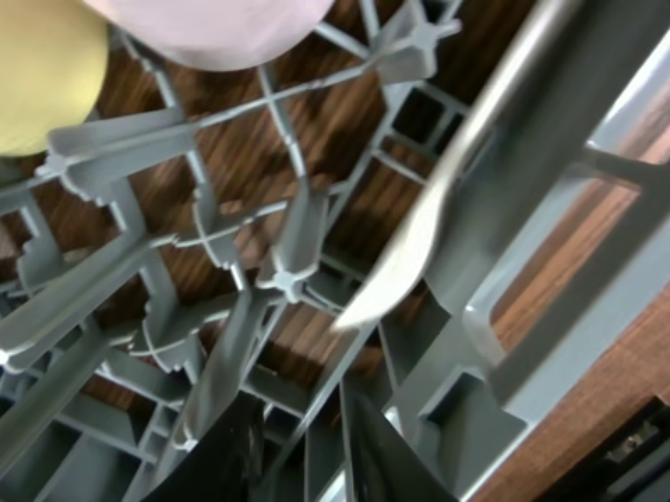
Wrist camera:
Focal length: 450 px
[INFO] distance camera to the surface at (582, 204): 0.182m
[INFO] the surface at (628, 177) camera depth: 0.097m
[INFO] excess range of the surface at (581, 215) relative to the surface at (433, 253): 0.025m
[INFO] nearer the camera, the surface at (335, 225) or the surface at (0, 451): The surface at (0, 451)
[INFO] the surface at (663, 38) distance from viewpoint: 0.106m
